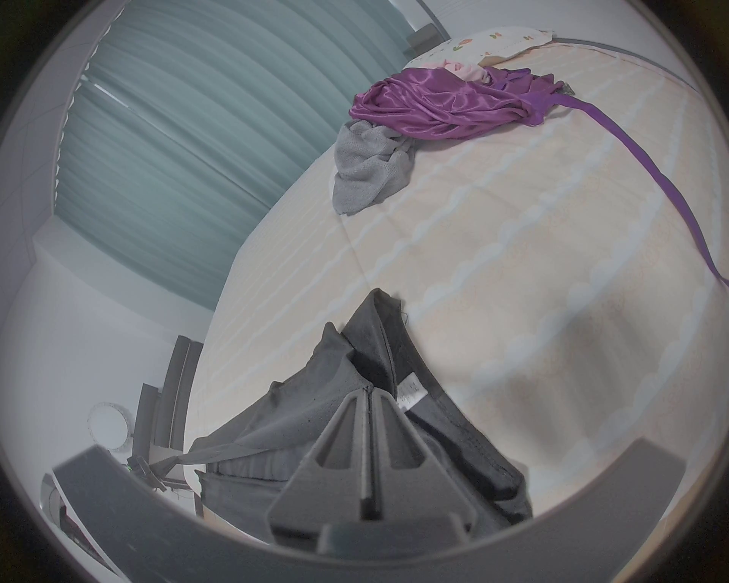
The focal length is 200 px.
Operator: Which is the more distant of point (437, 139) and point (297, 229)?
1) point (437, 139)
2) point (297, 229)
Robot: 2
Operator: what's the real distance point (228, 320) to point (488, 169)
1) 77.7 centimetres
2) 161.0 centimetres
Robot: 1
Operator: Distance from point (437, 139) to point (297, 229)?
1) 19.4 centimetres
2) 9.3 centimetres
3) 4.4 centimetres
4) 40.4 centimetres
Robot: 4
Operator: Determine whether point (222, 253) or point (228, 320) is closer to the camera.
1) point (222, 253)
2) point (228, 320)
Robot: 2
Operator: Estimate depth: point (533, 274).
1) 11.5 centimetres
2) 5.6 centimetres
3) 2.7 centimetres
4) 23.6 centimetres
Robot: 1
